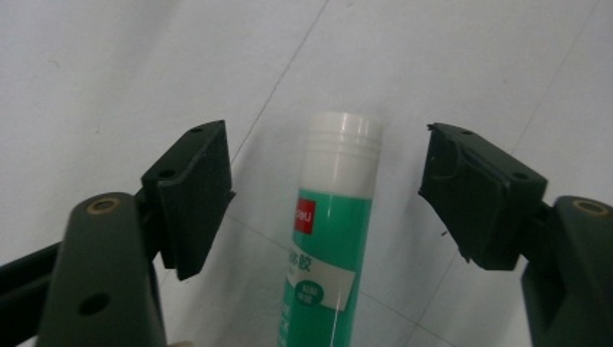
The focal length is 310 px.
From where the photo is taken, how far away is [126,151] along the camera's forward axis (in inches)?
4.77

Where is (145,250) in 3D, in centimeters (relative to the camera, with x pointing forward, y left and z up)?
(6.0, 3.1, -1.5)

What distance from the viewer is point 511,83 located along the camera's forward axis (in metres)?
0.121

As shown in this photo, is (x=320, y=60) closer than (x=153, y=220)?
No

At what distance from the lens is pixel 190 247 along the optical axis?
0.254ft

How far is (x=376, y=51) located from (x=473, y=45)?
0.125ft

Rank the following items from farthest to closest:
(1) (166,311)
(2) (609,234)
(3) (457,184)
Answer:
(1) (166,311)
(3) (457,184)
(2) (609,234)

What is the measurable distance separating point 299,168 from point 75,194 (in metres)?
0.088

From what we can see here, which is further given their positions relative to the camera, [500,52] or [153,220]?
[500,52]

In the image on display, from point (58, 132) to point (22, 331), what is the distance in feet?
0.283

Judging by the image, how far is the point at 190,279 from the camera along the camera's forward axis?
0.120 meters

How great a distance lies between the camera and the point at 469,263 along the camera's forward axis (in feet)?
0.394

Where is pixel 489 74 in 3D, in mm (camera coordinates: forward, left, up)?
(121, -72, 38)

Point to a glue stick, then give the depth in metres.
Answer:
[328, 246], 0.095 metres

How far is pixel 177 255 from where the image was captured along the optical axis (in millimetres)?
77

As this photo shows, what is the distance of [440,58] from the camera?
121 millimetres

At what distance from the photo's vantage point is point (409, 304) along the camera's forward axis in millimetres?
120

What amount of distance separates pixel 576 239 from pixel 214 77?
119mm
